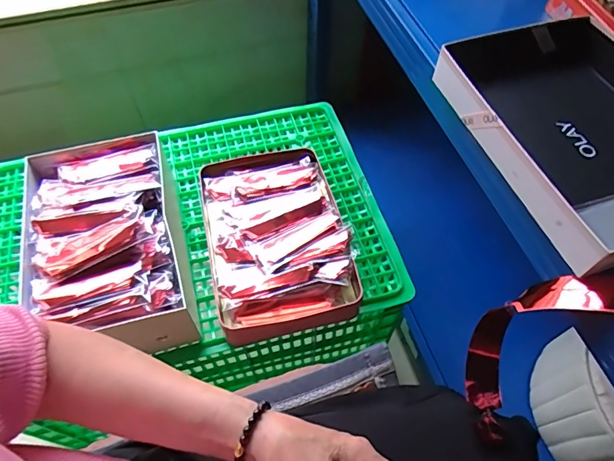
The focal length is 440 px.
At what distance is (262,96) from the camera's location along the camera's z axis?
144.5cm

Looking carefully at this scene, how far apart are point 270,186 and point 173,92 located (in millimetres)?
727

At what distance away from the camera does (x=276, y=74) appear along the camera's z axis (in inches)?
54.28

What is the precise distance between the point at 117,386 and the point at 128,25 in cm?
93.9

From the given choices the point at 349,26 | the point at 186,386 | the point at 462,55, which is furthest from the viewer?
the point at 349,26

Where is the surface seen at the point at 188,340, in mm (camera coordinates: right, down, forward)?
(-164, 152, 611)

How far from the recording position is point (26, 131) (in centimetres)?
120.7

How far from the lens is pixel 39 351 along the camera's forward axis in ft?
1.032

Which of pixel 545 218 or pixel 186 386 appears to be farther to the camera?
pixel 545 218

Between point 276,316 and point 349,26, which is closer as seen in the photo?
point 276,316

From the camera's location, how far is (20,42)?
38.71 inches

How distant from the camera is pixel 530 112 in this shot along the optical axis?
0.593 meters

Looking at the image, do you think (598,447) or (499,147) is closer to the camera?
(499,147)

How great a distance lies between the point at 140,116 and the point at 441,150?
2.849 ft

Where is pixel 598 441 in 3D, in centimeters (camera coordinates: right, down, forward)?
(44.2, 32.0, 66.7)

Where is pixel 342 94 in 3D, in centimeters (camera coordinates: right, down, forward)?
(10.1, -38.4, 124.8)

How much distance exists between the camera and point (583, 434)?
2.294 ft

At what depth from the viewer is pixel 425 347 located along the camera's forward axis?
2.993 ft

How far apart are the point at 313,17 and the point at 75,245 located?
766 millimetres

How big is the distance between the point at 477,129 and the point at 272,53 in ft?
3.058

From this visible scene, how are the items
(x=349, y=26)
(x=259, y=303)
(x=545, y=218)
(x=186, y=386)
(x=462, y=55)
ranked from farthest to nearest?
(x=349, y=26) > (x=259, y=303) > (x=462, y=55) > (x=545, y=218) > (x=186, y=386)

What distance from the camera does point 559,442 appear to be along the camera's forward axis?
2.515 ft

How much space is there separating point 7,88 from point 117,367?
1064mm
